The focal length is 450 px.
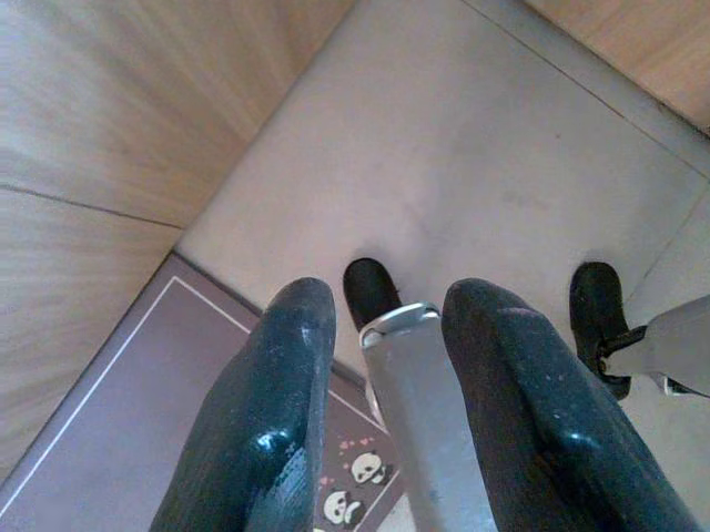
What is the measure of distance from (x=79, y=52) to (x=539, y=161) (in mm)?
559

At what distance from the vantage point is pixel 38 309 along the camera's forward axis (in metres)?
0.40

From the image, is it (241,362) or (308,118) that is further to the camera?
(308,118)

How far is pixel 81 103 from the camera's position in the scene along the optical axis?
28.0 centimetres

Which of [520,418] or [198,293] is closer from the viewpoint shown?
[520,418]

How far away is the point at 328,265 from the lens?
0.64 metres

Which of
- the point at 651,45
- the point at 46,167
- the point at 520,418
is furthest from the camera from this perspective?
the point at 651,45

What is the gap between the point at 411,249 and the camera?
630mm

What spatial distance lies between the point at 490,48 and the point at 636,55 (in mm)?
182

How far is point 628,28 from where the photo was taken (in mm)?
542

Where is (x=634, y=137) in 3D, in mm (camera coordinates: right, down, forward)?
(390, -178, 628)

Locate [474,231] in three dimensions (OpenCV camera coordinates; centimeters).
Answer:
(16.4, -4.6, 63.3)

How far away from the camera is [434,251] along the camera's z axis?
63.2 cm

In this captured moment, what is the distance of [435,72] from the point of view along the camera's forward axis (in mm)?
622

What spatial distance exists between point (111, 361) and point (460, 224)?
1.682 feet

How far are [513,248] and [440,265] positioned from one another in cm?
10.6

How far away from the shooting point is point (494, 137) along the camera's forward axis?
2.057 feet

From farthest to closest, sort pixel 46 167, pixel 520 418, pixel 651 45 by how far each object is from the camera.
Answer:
pixel 651 45, pixel 46 167, pixel 520 418

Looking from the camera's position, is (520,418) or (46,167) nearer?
(520,418)

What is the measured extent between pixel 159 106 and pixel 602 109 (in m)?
0.58

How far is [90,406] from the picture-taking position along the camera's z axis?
60.2 centimetres

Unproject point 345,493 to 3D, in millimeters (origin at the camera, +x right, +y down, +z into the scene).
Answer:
(-16, 320, 622)

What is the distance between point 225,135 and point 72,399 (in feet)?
1.35
